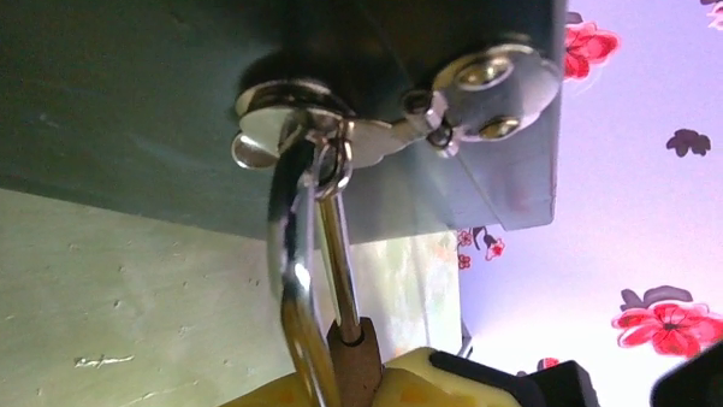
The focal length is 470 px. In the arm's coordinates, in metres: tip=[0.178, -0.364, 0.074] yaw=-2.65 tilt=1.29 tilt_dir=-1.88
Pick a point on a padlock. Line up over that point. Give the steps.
Padlock: at (356, 358)
Going straight down, the gripper lands at: (117, 358)
Gap right in the picture: about -0.008 m (measured in the arm's xy plane; from this camera angle, the point appears right of the landing spot)
Gap up in the picture: about 0.003 m
Picture right, in the arm's axes = (cos(yaw), sin(yaw)) = (cos(-2.65), sin(-2.65)) = (-0.882, -0.472)
Picture up, in the arm's axes = (-sin(yaw), cos(yaw)) = (0.472, -0.882)
Move = gap right * picture right + gap up * picture up = -0.008 * (-0.882, -0.472) + 0.003 * (0.472, -0.882) = (0.008, 0.001) m
Goal = tip + move = (0.178, -0.364) + (0.008, 0.001) = (0.186, -0.363) m
Distance to move = sqrt(0.008^2 + 0.001^2) = 0.008 m
Lined up already (within 0.02 m)? 0.008 < 0.02, so yes
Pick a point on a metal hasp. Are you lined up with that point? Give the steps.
Metal hasp: at (314, 114)
Going straight down, the gripper lands at: (117, 358)
Gap right in the picture: about -0.043 m (measured in the arm's xy plane; from this camera angle, the point appears right of the landing spot)
Gap up in the picture: about 0.034 m
Picture right, in the arm's axes = (cos(yaw), sin(yaw)) = (cos(-2.65), sin(-2.65)) = (-0.882, -0.472)
Picture up, in the arm's axes = (-sin(yaw), cos(yaw)) = (0.472, -0.882)
Move = gap right * picture right + gap up * picture up = -0.043 * (-0.882, -0.472) + 0.034 * (0.472, -0.882) = (0.054, -0.010) m
Goal = tip + move = (0.178, -0.364) + (0.054, -0.010) = (0.232, -0.374) m
Distance to move = sqrt(0.054^2 + (-0.010)^2) = 0.055 m
Lined up (within 0.02 m)? 0.055 >= 0.02, so no
